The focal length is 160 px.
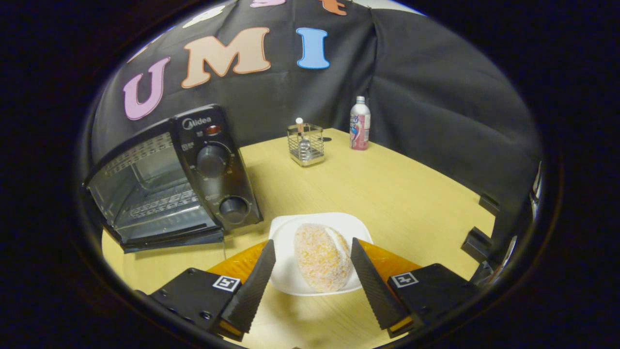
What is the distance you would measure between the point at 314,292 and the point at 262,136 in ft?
2.071

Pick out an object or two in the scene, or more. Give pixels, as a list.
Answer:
- bun (321, 257)

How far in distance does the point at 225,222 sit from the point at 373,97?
97.2 centimetres

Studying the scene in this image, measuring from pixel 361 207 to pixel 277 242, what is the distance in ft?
0.499

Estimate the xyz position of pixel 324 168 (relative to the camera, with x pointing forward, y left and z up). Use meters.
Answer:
(0.397, -0.029, 0.036)

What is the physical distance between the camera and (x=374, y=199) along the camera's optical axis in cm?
27.7

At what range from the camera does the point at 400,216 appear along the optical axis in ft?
0.752

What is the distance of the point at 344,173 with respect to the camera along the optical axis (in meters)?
0.369

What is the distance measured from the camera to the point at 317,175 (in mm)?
366

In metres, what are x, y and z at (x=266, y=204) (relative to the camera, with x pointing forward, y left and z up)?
(0.282, 0.087, -0.051)

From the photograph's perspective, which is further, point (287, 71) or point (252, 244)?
point (287, 71)

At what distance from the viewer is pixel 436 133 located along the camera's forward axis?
57.9cm

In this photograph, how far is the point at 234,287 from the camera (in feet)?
0.186

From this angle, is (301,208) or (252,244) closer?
(252,244)

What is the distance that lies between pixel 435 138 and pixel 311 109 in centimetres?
63.9

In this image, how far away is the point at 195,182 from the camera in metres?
0.138

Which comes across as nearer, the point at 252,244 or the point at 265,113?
the point at 252,244

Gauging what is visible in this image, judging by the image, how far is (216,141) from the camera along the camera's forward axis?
128 mm
